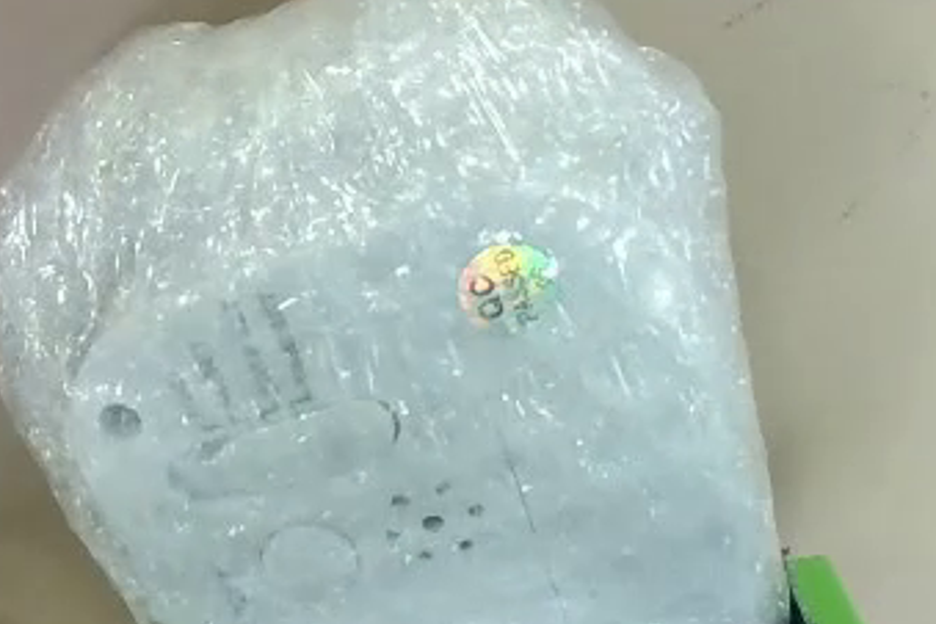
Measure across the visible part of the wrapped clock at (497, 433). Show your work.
True size ~ 7.5 cm
Endpoints: (60, 497), (751, 396)
Size in pixels = sqrt((751 - 60)**2 + (497 - 396)**2) = 698 px
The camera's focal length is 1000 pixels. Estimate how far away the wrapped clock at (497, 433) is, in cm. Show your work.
Distance from the camera = focal length * true size / size in pixels = 1000 * 7.5 / 698 = 10.7 cm
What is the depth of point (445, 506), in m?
0.102
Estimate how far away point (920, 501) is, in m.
0.182
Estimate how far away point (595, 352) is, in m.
0.096
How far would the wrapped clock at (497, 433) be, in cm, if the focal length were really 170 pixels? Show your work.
Distance from the camera = focal length * true size / size in pixels = 170 * 7.5 / 698 = 1.8 cm
